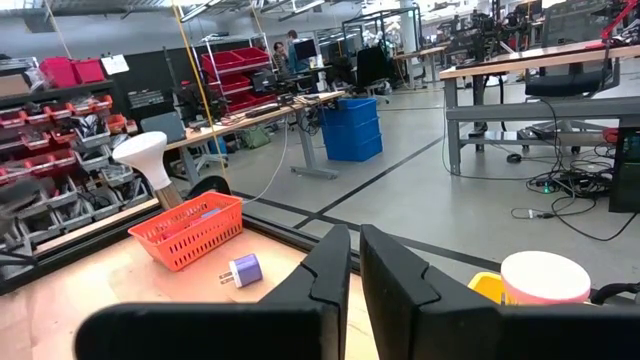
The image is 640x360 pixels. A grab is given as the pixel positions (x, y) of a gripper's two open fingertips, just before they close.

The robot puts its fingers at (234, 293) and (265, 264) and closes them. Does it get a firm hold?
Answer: Yes

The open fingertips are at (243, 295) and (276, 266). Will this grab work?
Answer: No

